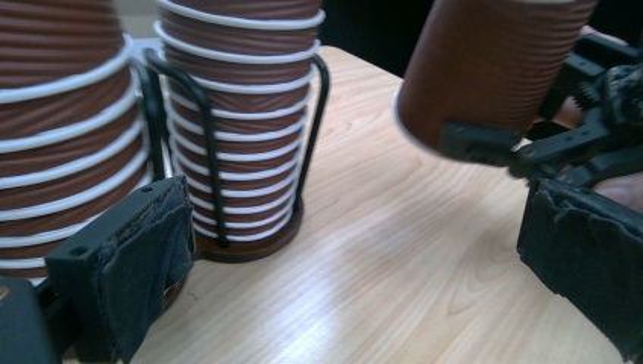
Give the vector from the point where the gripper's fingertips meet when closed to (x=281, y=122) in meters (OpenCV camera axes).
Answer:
(-0.033, -0.036, 0.074)

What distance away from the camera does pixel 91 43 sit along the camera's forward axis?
110 mm

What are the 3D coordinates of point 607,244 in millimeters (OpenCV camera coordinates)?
(59, 13, 67)

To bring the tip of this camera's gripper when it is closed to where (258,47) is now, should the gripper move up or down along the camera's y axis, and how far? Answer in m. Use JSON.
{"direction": "up", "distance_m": 0.065}

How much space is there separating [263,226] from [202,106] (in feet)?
0.32

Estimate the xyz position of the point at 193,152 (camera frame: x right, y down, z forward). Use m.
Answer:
(-0.075, -0.017, 0.191)

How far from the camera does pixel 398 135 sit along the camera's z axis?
0.42m

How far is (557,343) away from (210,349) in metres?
0.23

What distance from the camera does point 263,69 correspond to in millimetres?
161

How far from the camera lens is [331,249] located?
25.5 cm

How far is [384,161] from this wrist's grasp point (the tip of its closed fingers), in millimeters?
262

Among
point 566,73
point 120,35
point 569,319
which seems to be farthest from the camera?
point 569,319

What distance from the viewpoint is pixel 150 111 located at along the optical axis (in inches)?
5.61

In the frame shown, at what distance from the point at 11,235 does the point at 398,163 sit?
0.32 m

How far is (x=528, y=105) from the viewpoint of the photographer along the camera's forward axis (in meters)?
0.19

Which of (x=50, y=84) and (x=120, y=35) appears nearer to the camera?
(x=50, y=84)

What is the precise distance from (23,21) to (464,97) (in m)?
0.19

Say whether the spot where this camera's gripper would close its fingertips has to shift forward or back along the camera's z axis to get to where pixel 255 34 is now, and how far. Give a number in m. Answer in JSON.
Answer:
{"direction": "forward", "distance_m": 0.039}

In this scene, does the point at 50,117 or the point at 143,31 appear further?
the point at 143,31

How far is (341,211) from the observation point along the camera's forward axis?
11.42 inches

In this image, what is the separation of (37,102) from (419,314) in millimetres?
227

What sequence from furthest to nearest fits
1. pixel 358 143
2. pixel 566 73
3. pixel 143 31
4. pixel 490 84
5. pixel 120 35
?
pixel 143 31 > pixel 358 143 > pixel 566 73 > pixel 490 84 > pixel 120 35

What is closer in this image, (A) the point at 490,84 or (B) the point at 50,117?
(B) the point at 50,117

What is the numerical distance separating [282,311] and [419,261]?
0.12 metres

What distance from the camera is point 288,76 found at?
0.17 m

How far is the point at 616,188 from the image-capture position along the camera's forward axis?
6.65 inches

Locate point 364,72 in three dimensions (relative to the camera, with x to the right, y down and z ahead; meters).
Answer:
(0.076, -0.196, 0.584)
